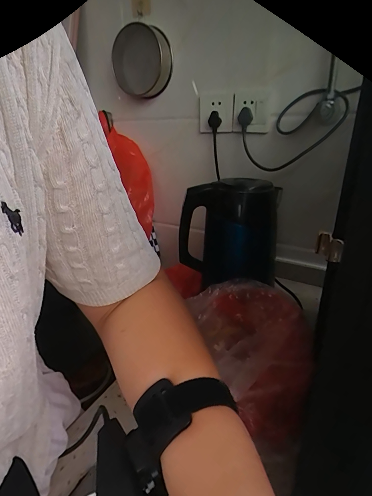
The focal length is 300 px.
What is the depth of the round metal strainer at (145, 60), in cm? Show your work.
Opposite edges: (141, 22), (141, 98)
Real size ≈ 19.5 cm
Size in pixels = 98 − 22 = 76 px
Depth = focal length × real size / size in pixels = 300 × 19.5 / 76 = 77.0 cm
